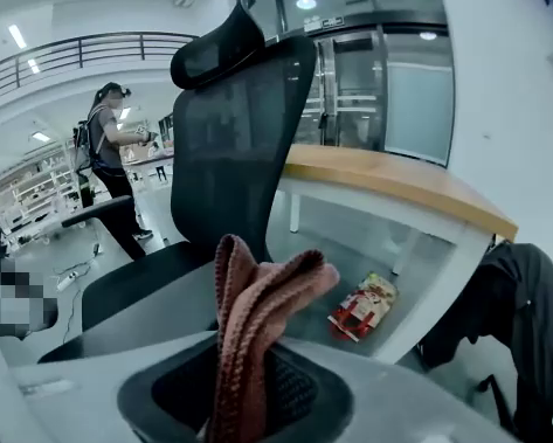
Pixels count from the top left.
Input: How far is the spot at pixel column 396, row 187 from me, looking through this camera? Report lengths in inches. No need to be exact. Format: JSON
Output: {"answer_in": 10}
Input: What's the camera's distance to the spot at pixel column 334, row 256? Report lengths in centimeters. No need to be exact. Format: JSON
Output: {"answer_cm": 133}
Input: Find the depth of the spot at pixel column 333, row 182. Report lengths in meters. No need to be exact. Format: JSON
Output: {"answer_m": 0.32}
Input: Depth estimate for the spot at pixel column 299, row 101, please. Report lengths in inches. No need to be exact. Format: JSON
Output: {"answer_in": 11}
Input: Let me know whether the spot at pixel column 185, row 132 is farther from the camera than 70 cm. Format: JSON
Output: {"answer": false}
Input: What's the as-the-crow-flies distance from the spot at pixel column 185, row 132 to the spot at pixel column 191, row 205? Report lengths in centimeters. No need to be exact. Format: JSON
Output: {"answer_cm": 23}
